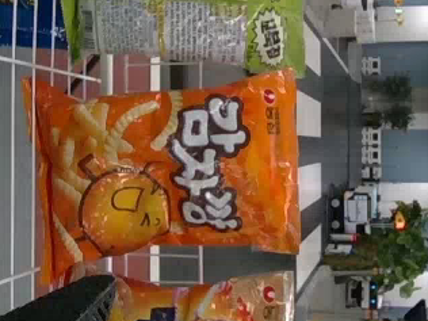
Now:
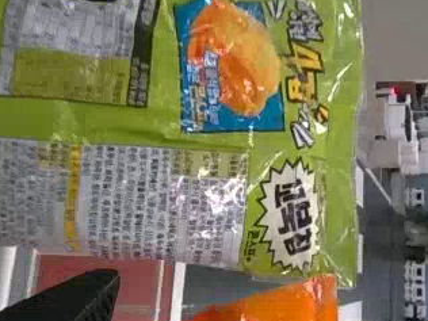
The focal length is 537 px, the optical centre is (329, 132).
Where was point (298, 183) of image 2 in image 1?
[272, 20]
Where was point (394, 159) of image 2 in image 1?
[350, 28]
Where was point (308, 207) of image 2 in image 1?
[278, 34]
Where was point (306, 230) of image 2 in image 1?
[277, 46]
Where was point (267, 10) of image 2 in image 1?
out of view
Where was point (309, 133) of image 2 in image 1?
out of view
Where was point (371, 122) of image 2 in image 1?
out of view
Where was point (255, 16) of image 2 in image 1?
out of view
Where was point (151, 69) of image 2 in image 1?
out of view
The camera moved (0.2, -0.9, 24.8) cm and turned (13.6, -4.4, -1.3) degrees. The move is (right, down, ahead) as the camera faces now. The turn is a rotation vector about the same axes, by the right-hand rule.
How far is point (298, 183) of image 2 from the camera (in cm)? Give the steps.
In image 1: (272, 20)
Lens distortion: small
Without the rotation = (272, 20) rotated by (-13.6, 4.4, 1.3) degrees = (315, 149)
Disparity in y = 149 - 183 = -34 px
Pixels from centre = 149 - 132 = 17 px
Depth = (focal length * move down - pixels from centre * move ahead) / disparity = (537 * (-0.9) - 17 * 24.8) / (-34) = (-483.3 - 421.6) / (-34) = -904.9 / (-34) = 26.6 cm
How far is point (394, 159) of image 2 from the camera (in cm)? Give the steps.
In image 1: (350, 28)
Lens distortion: small
Without the rotation = (350, 28) rotated by (-13.6, 4.4, 1.3) degrees = (392, 158)
Disparity in x = 392 - 394 = -2 px, too small to triangulate
Depth ~ 764.3 cm
